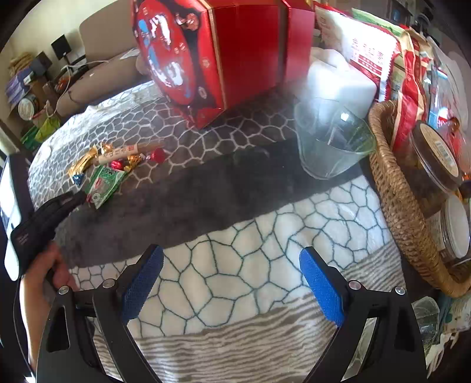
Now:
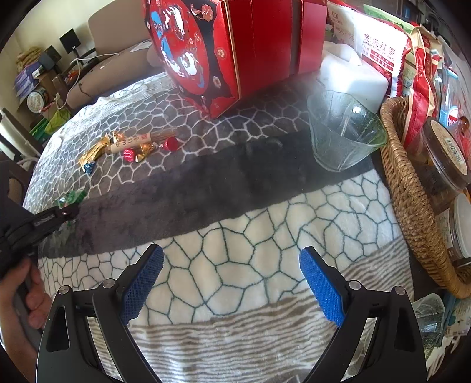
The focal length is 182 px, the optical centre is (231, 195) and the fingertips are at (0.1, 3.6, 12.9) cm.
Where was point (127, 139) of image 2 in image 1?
[114, 150]
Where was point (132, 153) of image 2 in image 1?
[120, 165]
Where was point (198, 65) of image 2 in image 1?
[184, 75]
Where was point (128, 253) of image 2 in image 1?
[118, 266]
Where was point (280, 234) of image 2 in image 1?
[269, 244]
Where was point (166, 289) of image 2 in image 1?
[157, 301]
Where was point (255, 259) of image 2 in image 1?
[244, 270]
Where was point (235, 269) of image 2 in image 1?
[225, 280]
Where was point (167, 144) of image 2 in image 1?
[154, 155]
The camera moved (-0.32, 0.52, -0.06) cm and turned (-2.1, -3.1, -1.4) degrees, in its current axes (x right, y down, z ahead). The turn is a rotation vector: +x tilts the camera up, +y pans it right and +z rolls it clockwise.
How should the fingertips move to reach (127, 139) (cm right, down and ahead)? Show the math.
Match in image 1: (114, 150)
Lens distortion: too large to triangulate
Estimated depth ≈ 24.1 cm
Right of the camera ≈ -16.4 cm
Down from the camera ≈ -8.8 cm
Offset = (right, down, depth) - fingertips = (-16.4, -8.8, 24.1) - (0.1, 3.6, 12.9) = (-16.5, -12.4, 11.2) cm
Between the fingers? no
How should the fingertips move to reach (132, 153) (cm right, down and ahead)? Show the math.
Match in image 1: (120, 165)
Lens distortion: too large to triangulate
Estimated depth ≈ 24.2 cm
Right of the camera ≈ -15.1 cm
Down from the camera ≈ -6.4 cm
Offset = (right, down, depth) - fingertips = (-15.1, -6.4, 24.2) - (0.1, 3.6, 12.9) = (-15.2, -10.0, 11.3) cm
Between the fingers? no
